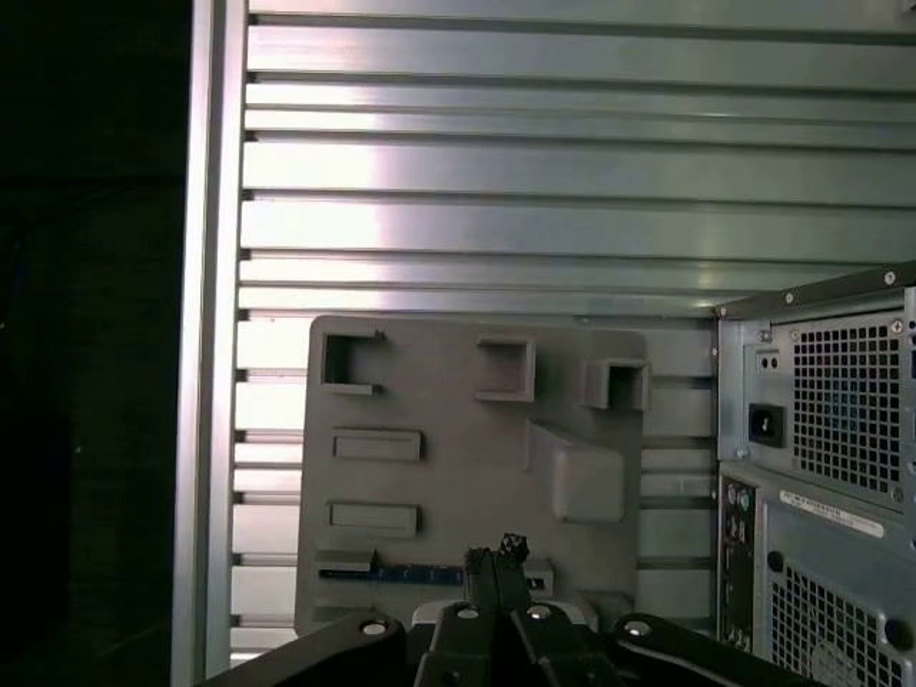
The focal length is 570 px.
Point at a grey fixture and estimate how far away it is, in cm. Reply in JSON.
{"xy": [473, 473], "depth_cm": 36.3}
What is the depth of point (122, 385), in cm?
116.8
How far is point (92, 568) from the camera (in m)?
1.157
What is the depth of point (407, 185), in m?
0.376
